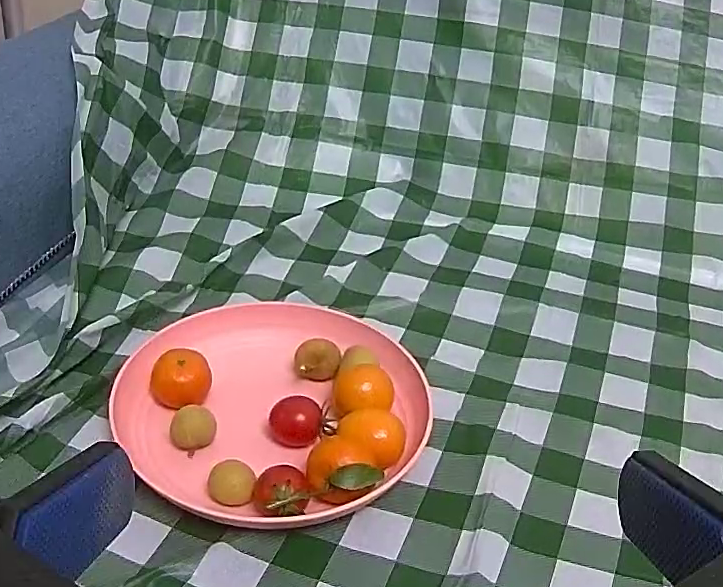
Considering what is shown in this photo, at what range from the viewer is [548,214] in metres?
0.671

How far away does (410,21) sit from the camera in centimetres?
70.5

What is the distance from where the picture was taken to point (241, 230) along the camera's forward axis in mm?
638

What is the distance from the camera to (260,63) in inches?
28.29

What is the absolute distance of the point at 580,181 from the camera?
67.2 centimetres

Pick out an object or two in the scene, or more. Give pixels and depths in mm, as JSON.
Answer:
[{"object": "pink plate", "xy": [226, 333], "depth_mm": 515}, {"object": "green-and-white tablecloth", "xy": [636, 108], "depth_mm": 666}]

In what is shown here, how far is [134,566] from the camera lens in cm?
36.5

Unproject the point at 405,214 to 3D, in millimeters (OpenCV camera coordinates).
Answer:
(40, -71, 673)

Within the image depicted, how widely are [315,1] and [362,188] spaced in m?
0.202

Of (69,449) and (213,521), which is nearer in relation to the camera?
(213,521)

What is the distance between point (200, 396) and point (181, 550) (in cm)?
11.2

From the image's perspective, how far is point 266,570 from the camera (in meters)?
0.372

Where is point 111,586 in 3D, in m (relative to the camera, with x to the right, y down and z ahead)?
(-0.129, 0.152, 0.351)

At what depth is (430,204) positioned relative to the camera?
0.688 meters

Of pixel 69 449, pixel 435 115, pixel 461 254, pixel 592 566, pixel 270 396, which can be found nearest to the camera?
pixel 592 566

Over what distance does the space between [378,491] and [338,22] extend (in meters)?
0.497

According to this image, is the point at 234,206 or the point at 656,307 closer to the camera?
the point at 656,307
